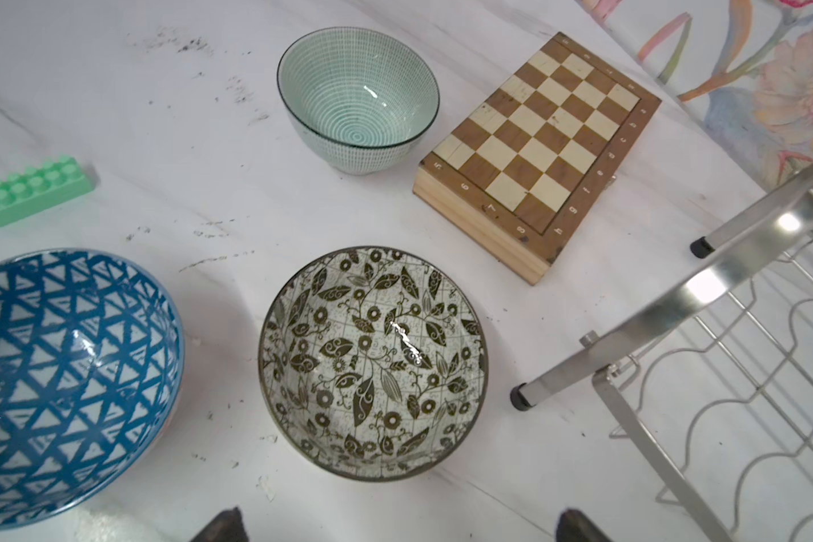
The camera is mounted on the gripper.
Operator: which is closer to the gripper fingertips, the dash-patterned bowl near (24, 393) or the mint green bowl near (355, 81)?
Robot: the dash-patterned bowl
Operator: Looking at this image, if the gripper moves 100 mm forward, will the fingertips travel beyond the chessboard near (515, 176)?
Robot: no
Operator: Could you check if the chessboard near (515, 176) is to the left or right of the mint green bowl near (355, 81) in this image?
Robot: right
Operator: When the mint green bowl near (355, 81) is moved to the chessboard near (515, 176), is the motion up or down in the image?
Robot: down
